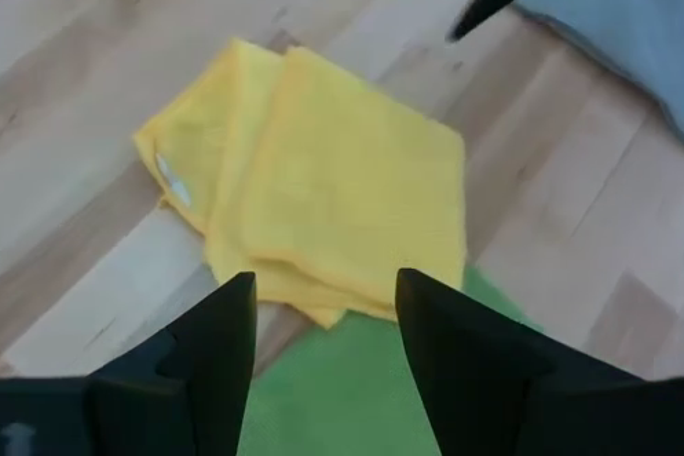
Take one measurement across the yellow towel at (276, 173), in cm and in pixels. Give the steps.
Actual size ≈ 20.6 cm
Edge pixels: (164, 110), (460, 276)
Size in the image = √((460 - 164)² + (276 - 110)²) = 339 px
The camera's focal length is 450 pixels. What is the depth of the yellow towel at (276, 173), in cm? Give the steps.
Distance = focal length · actual size / size in the image = 450 · 20.6 / 339 = 27.3 cm
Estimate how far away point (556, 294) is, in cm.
29.5
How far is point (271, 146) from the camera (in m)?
0.287
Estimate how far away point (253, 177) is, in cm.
28.1
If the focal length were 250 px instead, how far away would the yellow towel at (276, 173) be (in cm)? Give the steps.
Distance = focal length · actual size / size in the image = 250 · 20.6 / 339 = 15.2 cm
